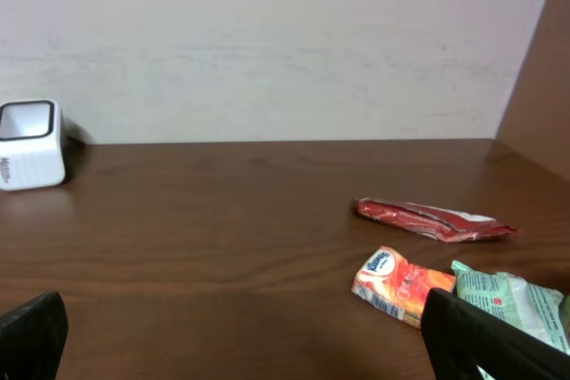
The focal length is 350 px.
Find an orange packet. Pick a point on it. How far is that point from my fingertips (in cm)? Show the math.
Where the fingertips would meet: at (239, 324), depth ≈ 9.5 cm
Orange packet: at (391, 285), depth ≈ 30.5 cm
Ahead = object depth - fingertip depth = 30.5 - 9.5 = 21.0 cm
Right of the fingertips ≈ 13.1 cm
Down from the fingertips ≈ 4.4 cm
Straight-line distance = sqrt(ahead^2 + right^2 + down^2) = sqrt(21.0^2 + 13.1^2 + 4.4^2) = 25.1 cm
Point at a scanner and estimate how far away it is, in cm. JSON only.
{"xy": [25, 146], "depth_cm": 44.4}
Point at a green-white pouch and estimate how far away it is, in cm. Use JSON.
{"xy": [505, 303], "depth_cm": 27.6}
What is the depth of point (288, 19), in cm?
53.2
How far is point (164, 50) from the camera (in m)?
0.538
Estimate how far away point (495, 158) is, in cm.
59.2
